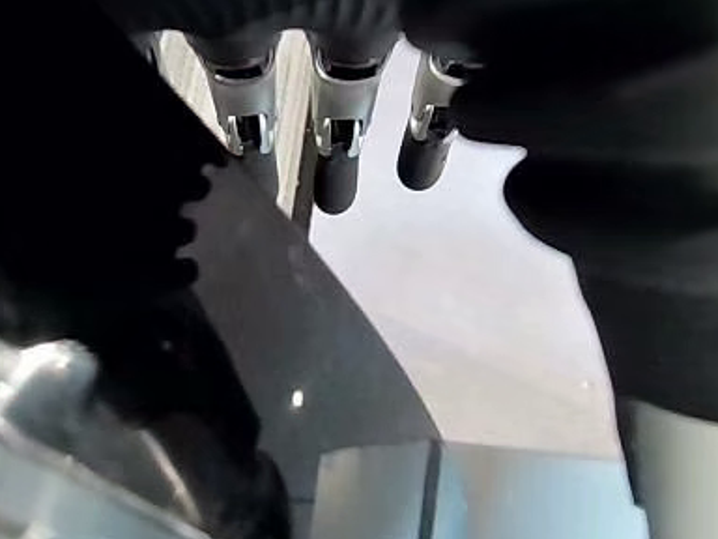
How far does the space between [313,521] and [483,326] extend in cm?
60.7

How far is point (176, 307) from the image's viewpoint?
118mm

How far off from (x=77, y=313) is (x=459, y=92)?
78 mm

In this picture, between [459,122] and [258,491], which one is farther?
[258,491]

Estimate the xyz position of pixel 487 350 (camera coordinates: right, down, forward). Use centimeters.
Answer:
(16.2, 10.4, 75.5)

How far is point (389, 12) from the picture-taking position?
3.11 inches

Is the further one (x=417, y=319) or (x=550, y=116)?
(x=417, y=319)

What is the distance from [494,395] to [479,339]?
74 mm

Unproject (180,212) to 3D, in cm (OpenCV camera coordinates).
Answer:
(-3.4, -1.1, 10.9)

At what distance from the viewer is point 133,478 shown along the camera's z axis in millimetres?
130

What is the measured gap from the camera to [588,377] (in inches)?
27.61

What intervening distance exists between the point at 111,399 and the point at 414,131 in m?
0.10

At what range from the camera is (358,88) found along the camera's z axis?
0.13m

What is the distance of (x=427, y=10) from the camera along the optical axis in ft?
0.21

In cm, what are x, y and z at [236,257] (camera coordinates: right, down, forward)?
(-2.7, -0.3, 12.7)

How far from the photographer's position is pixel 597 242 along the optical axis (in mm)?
64

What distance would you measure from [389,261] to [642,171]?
79.8 centimetres

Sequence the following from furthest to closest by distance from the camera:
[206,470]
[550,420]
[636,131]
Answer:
[550,420] → [206,470] → [636,131]

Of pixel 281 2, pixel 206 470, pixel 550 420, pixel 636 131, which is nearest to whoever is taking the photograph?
pixel 636 131

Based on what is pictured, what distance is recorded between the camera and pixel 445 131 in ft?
0.52

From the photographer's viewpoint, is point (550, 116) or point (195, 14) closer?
point (550, 116)

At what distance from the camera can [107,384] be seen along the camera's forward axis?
11.5 cm
